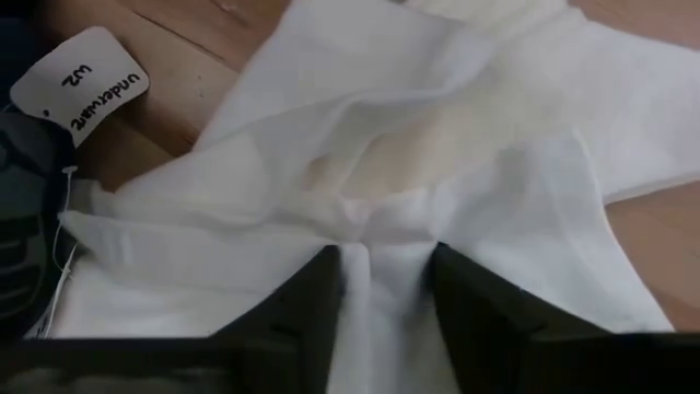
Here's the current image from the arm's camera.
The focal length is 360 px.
If the picture stays fixed, which way must the frame move to put the white cloth located at <210, 229> in the centre, left or right? left
Which edge of the photo, right or left, is the paper tag located at <89, 77> farther from? right
Would the white cloth located at <210, 229> appear on the right or left if this photo were shown mirrored? right
In a 1x2 grid whose cells are indexed by decreasing x, which cell contains the paper tag located at <89, 77>, column 0 or column 1? column 1
